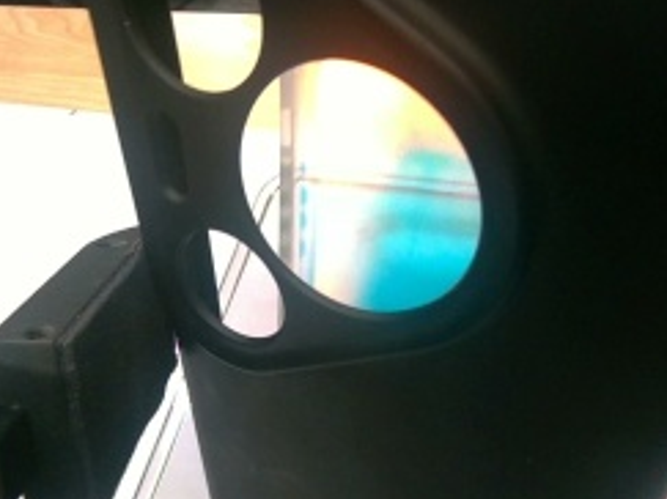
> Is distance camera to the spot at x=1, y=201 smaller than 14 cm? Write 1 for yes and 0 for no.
0
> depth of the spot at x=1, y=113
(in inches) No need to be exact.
around 12 in
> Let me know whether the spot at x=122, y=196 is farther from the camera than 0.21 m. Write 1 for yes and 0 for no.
1
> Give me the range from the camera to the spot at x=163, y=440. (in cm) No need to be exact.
around 20 cm
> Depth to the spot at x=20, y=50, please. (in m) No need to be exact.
around 0.38 m
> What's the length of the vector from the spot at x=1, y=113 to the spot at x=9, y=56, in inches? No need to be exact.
around 3 in
